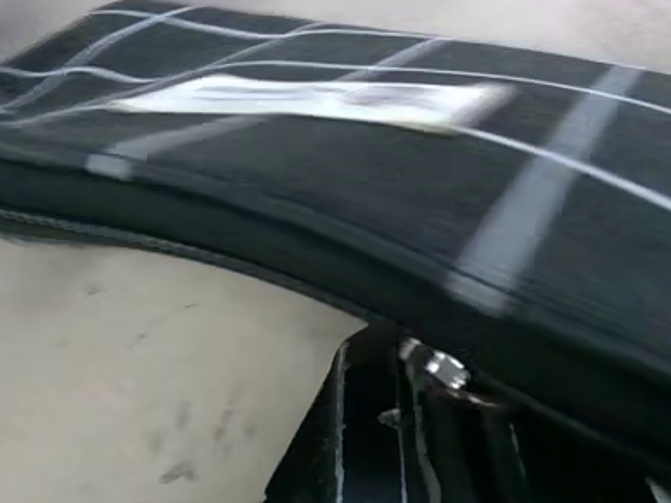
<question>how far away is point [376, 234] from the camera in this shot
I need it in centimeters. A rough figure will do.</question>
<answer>7cm</answer>
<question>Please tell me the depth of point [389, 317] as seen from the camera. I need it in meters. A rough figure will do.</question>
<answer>0.07m</answer>
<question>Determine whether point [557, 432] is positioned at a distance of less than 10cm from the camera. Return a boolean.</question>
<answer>true</answer>
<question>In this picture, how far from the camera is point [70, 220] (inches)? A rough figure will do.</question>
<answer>4in</answer>
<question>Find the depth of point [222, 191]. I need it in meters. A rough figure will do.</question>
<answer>0.07m</answer>
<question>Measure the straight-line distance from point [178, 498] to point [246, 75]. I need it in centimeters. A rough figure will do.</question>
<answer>8cm</answer>
